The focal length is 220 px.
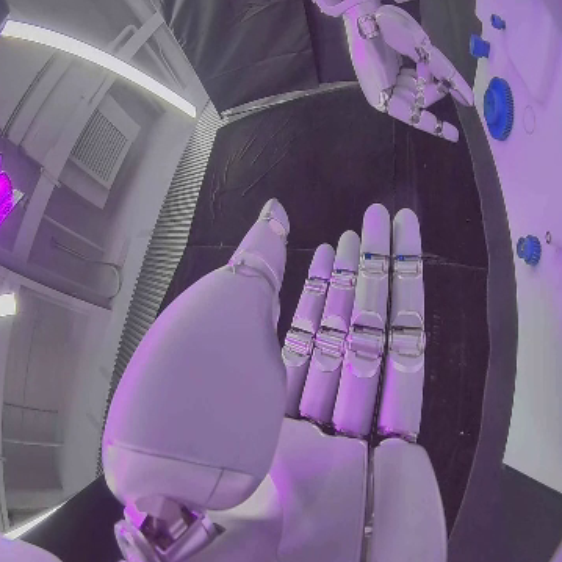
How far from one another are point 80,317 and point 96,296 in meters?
0.202

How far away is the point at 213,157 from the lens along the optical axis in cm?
128.5

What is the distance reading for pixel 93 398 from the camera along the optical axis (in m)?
1.140

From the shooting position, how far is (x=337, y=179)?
83.4 centimetres

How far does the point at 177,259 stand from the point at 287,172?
73.1cm

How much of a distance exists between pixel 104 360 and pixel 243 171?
151.5 centimetres

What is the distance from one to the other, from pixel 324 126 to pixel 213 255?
75.9 cm

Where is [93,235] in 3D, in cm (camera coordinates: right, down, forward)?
(-164.5, -35.4, 140.2)

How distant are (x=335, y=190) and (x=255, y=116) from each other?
2.524 feet

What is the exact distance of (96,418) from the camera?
1.070 meters

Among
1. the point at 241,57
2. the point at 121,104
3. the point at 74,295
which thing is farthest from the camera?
the point at 121,104

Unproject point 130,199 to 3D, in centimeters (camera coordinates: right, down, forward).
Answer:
(-138.7, -63.9, 162.6)

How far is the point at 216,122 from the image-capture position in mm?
1425

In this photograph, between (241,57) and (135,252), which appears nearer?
(241,57)

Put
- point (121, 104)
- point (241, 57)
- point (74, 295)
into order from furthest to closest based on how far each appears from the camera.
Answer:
point (121, 104), point (74, 295), point (241, 57)

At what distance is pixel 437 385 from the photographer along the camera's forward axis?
19.24 inches

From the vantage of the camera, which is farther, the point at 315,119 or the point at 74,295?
the point at 74,295

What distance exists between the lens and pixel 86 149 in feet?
4.151

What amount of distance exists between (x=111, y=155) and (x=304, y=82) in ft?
5.937

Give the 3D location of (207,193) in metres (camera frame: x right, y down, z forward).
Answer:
(-0.437, -0.432, 1.200)

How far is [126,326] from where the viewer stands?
1249 mm

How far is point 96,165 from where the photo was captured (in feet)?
4.520

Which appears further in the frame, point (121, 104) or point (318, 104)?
point (121, 104)
